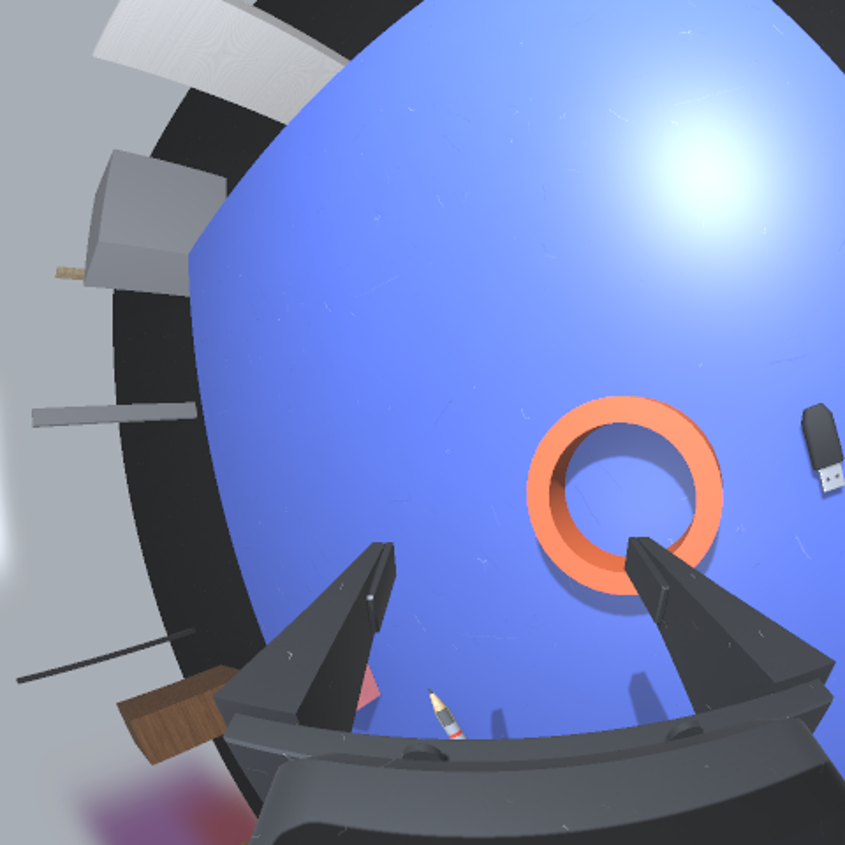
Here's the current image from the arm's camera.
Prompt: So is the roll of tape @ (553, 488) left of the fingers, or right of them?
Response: Right.

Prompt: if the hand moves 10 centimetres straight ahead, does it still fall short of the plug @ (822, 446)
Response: No.

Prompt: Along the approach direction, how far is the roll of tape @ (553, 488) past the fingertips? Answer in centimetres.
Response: 10.9 centimetres.

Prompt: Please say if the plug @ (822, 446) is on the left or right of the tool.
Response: Right.

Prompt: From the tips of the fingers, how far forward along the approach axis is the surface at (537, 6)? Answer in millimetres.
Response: 183 millimetres.

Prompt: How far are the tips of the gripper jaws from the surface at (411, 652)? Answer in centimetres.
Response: 25.3 centimetres.

